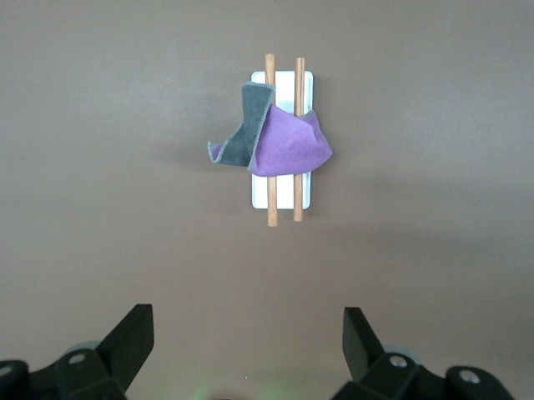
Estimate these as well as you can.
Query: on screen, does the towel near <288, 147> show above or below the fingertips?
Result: Above
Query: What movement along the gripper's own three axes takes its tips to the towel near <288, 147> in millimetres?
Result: Right 35 millimetres, then up 114 millimetres, then forward 288 millimetres
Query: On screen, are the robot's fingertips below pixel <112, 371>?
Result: No
